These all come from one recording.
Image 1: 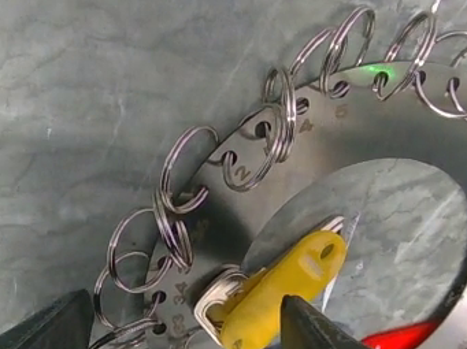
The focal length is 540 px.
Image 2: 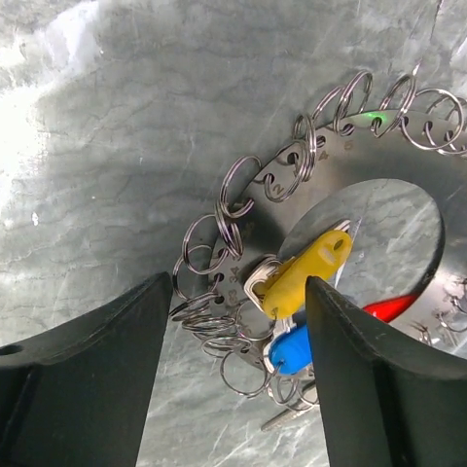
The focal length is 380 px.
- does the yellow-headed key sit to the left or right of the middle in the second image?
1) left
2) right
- 2
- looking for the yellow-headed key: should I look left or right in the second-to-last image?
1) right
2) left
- 1
